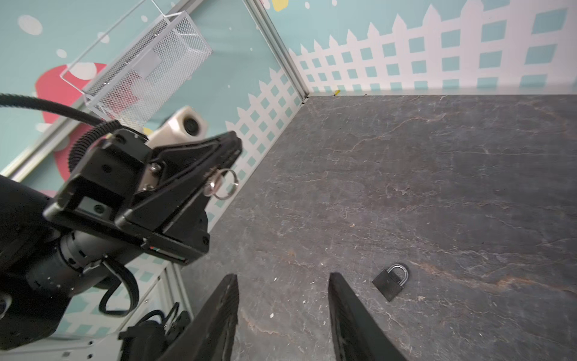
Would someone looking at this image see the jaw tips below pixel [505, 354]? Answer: No.
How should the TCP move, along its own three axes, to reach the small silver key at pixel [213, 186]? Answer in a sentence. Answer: The displacement from the fingertips to the small silver key at pixel [213, 186] in the end-effector frame is 0.047 m to the left, 0.017 m up and 0.061 m forward.
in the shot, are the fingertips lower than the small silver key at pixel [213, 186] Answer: Yes.
